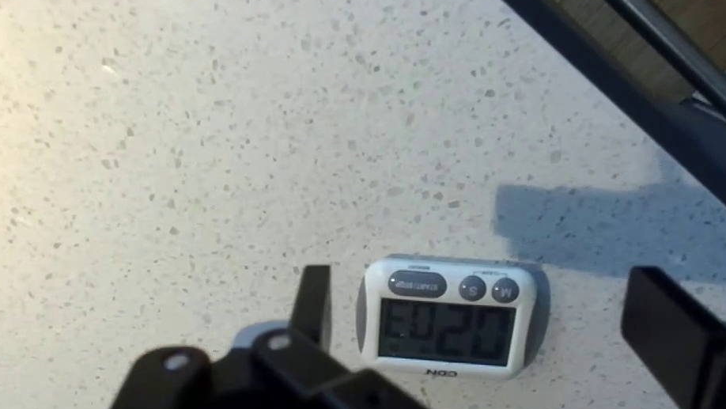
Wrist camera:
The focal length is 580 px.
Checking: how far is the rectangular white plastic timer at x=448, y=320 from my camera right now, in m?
Approx. 0.274 m.
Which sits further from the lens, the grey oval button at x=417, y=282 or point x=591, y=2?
Point x=591, y=2.
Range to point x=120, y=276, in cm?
Approx. 29.9 cm.
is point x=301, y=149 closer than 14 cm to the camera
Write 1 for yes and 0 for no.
0
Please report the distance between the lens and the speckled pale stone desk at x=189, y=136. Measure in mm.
Approx. 268 mm.
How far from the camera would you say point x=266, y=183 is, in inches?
Approx. 10.8 in.
